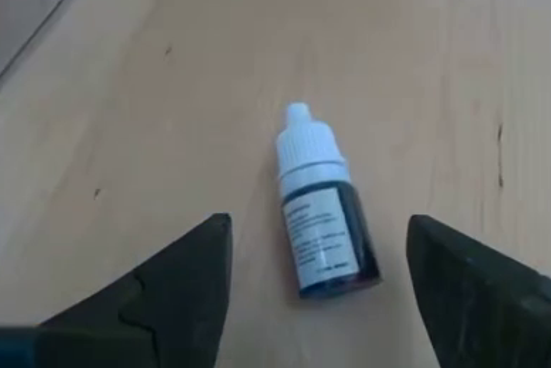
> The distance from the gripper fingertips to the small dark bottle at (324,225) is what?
roughly 0.012 m
